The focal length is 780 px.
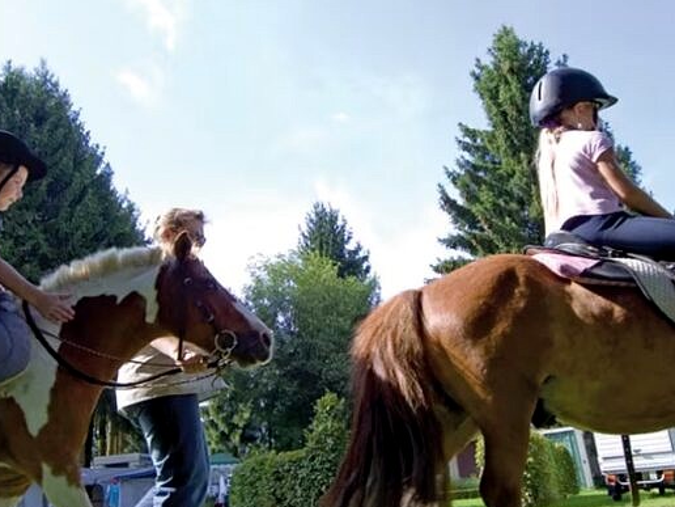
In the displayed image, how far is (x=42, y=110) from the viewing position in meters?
31.9

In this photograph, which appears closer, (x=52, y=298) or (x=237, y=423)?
(x=52, y=298)

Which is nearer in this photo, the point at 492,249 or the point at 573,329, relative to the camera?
the point at 573,329

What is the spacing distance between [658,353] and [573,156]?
3.98 ft

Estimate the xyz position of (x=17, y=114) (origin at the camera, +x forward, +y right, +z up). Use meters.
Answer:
(30.87, -12.84, 5.56)

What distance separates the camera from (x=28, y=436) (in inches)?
159

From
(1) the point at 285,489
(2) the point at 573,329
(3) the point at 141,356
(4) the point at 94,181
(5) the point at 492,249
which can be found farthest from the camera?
(5) the point at 492,249

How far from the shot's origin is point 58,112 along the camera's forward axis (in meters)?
32.3

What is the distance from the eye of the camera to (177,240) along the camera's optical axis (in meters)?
4.80

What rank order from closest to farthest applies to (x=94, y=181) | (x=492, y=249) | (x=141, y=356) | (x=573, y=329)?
(x=573, y=329) < (x=141, y=356) < (x=94, y=181) < (x=492, y=249)

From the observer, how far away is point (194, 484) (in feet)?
16.6

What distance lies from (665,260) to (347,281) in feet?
164

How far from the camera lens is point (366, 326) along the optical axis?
14.2 ft

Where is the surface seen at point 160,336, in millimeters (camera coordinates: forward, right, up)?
(4746, -1088, -505)

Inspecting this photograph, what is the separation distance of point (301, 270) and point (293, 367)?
9507 mm

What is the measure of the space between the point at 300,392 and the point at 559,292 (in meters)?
42.2

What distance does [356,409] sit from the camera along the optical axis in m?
4.07

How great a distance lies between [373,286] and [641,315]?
194 ft

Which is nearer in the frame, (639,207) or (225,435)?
(639,207)

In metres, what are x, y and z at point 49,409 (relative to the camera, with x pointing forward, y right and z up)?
(4.10, -1.53, -0.83)

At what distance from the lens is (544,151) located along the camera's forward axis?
4.96 meters

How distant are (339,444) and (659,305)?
17428 millimetres

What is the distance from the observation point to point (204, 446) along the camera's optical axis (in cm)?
525
